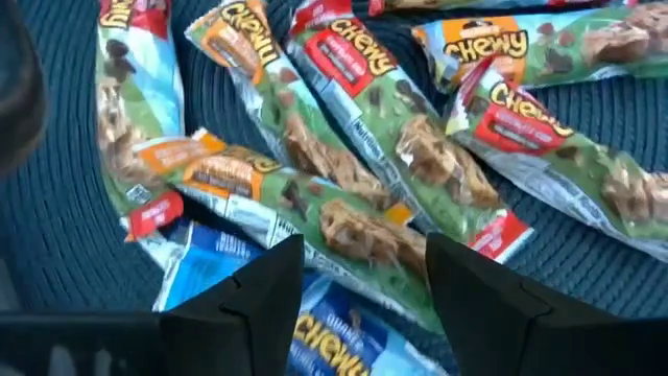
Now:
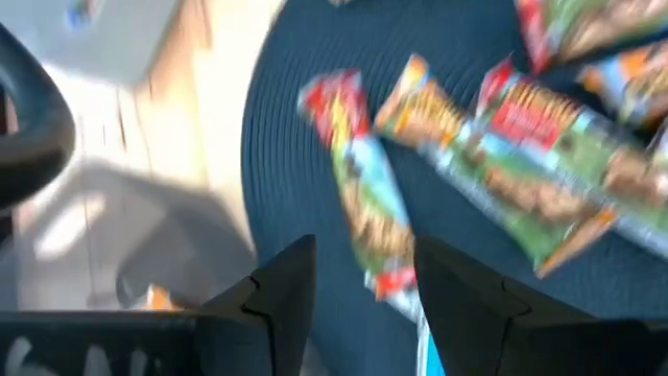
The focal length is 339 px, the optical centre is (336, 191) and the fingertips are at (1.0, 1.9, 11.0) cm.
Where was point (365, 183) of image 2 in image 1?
[139, 88]
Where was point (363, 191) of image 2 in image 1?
[133, 98]
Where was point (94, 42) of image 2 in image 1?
out of view
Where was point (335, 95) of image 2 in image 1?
out of view
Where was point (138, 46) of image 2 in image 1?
out of view
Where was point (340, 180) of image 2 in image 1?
[99, 62]
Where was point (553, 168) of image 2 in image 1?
[356, 122]
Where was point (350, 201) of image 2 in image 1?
[105, 94]
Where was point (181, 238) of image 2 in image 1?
out of view
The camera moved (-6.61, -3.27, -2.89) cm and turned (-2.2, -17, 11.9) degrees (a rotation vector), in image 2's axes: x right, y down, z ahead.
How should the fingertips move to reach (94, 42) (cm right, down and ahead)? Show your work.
Same point in image 1: out of view, so can't triangulate
Estimated depth ≈ 22.6 cm
Right of the camera ≈ -16.3 cm
Down from the camera ≈ -10.1 cm
Offset = (right, down, depth) - fingertips = (-16.3, -10.1, 22.6) - (1.0, 1.9, 11.0) = (-17.3, -12.0, 11.6) cm
Between the fingers? no
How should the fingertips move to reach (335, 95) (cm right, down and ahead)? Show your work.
Same point in image 1: out of view, so can't triangulate
Estimated depth ≈ 19.1 cm
Right of the camera = (x - centre x) * depth / focal length = (335 - 336) * 19.1 / 339 = -0.1 cm
Down from the camera = (y - centre y) * depth / focal length = (95 - 191) * 19.1 / 339 = -5.4 cm
Offset = (right, down, depth) - fingertips = (-0.1, -5.4, 19.1) - (1.0, 1.9, 11.0) = (-1.1, -7.3, 8.1) cm
Between the fingers? no
